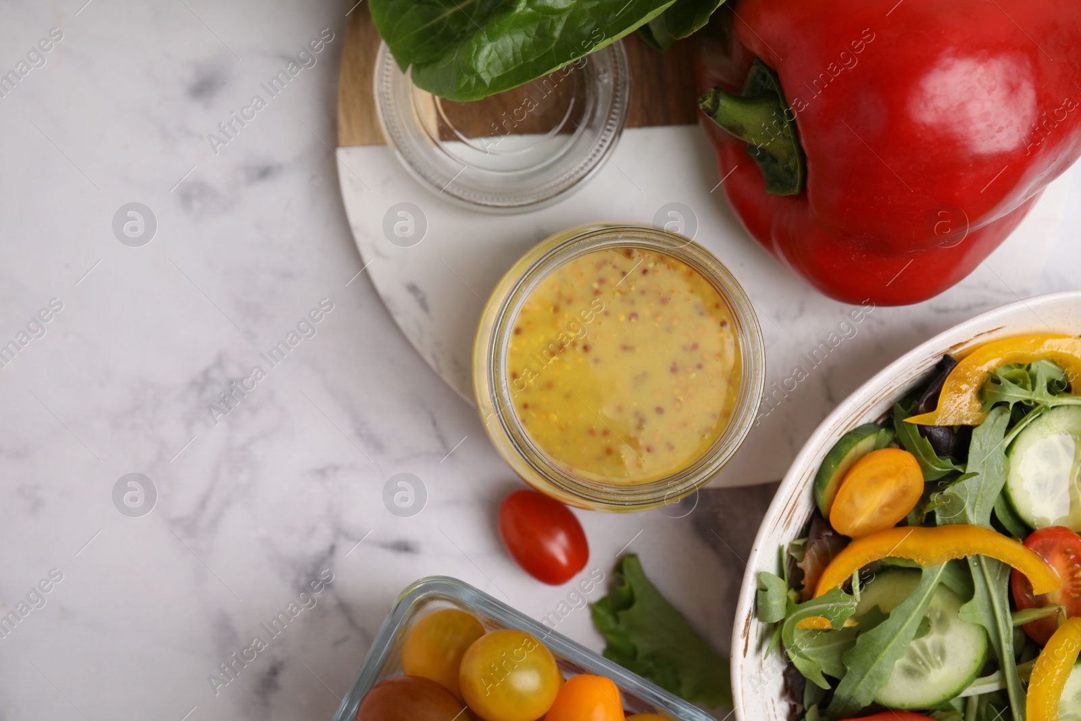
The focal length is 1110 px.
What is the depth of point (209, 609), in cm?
35.3
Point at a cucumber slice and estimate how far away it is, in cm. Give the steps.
Position in the image: (929, 651)
Endpoints: (896, 569), (948, 699)
Apparent span = sqrt((948 - 896)**2 + (699 - 569)**2) = 140 px
Actual span ~ 4.0 cm
Depth = focal length * actual span / apparent span = 1110 * 4.0 / 140 = 31.7 cm
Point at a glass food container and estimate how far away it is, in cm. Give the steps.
Position in the image: (504, 391)
Endpoints: (473, 385), (763, 355)
Apparent span = sqrt((763 - 473)**2 + (385 - 355)**2) = 292 px
Actual span ~ 8.4 cm
Depth = focal length * actual span / apparent span = 1110 * 8.4 / 292 = 31.9 cm
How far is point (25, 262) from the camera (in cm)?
35.1
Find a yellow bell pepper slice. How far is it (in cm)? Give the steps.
Position in the image: (938, 553)
Endpoints: (838, 553), (1057, 573)
Apparent span = sqrt((1057 - 838)**2 + (573 - 553)**2) = 220 px
Actual span ~ 6.1 cm
Depth = focal length * actual span / apparent span = 1110 * 6.1 / 220 = 30.8 cm
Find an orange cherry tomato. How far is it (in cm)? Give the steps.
Position in the image: (877, 493)
Endpoints: (836, 529), (915, 459)
Apparent span = sqrt((915 - 836)**2 + (529 - 459)**2) = 106 px
Actual span ~ 3.0 cm
Depth = focal length * actual span / apparent span = 1110 * 3.0 / 106 = 31.4 cm
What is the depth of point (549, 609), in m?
0.356
